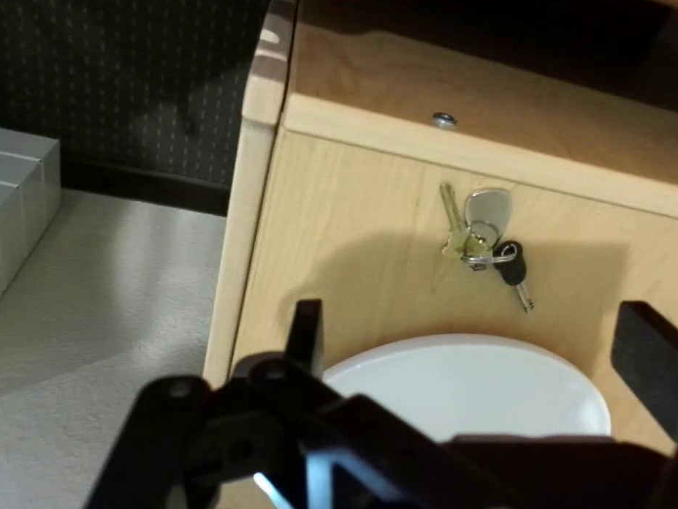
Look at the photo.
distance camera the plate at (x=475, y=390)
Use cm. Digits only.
37.9
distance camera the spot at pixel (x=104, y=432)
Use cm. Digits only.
64.8
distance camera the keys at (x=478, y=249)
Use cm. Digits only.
31.2
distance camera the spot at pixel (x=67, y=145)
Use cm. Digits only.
106.7
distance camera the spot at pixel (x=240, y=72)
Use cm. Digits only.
99.1
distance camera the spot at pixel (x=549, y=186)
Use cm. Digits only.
28.9
